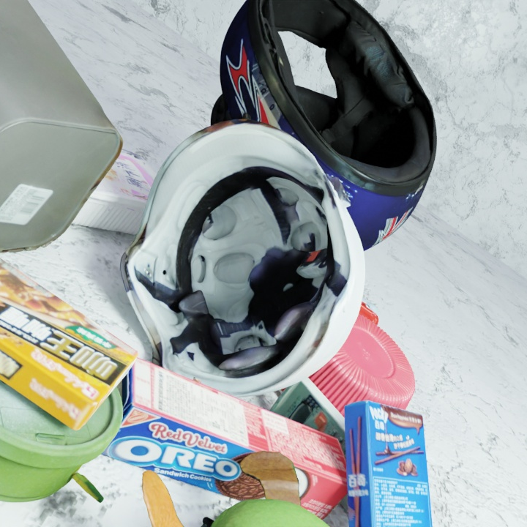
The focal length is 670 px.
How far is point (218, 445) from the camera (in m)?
0.503
